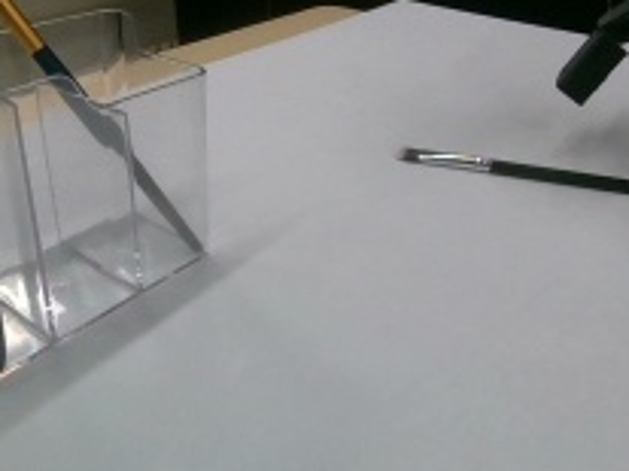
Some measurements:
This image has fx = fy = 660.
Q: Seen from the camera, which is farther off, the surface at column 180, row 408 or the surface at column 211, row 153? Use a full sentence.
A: Ranking the surface at column 180, row 408 and the surface at column 211, row 153 by depth, the farther comes out as the surface at column 211, row 153.
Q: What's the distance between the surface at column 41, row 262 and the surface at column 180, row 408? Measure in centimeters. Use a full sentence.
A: The 3D distance between the surface at column 41, row 262 and the surface at column 180, row 408 comes to 6.8cm.
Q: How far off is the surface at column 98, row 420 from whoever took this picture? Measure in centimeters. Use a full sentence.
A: Relative to the camera, the surface at column 98, row 420 sits at a depth of 21.2cm.
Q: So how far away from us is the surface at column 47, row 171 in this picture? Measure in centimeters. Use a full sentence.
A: The camera is separated from the surface at column 47, row 171 by 20.4cm.
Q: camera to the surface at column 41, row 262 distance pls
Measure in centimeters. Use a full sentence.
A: Relative to the camera, the surface at column 41, row 262 sits at a depth of 21.6cm.
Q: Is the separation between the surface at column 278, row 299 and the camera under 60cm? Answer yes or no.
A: yes
